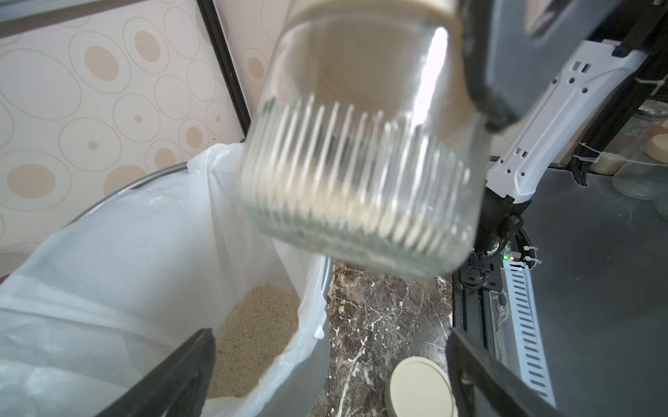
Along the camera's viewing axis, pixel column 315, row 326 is 15 cm out.
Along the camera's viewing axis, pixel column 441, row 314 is 41 cm out.
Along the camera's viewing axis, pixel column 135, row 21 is 52 cm out.
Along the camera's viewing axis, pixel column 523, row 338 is 37 cm out.
